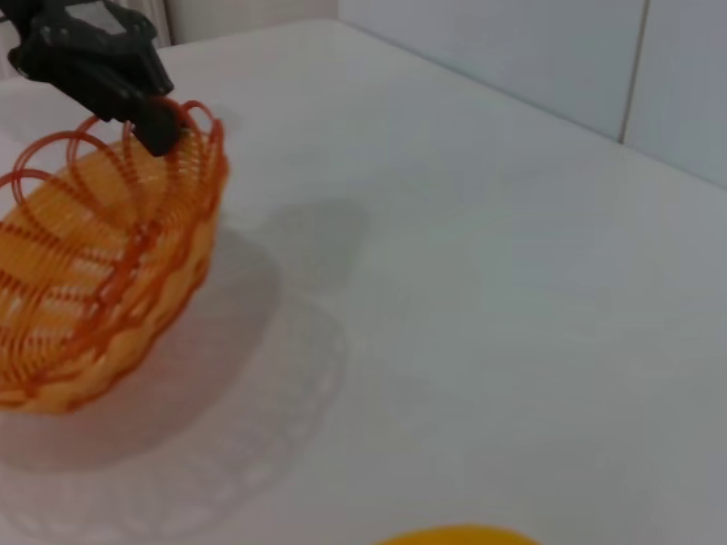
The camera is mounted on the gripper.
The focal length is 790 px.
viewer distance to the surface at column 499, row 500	11.5 inches.
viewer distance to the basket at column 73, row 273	14.2 inches.
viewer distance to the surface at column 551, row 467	11.9 inches.
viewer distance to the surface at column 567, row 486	11.6 inches.
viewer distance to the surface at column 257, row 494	11.7 inches.
